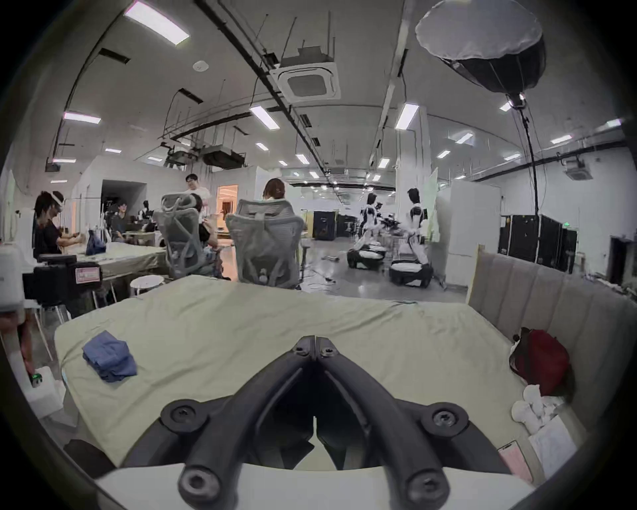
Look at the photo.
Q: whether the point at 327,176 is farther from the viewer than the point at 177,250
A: Yes
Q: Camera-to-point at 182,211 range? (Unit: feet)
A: 4.1
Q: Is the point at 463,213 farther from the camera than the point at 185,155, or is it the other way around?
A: point at 185,155
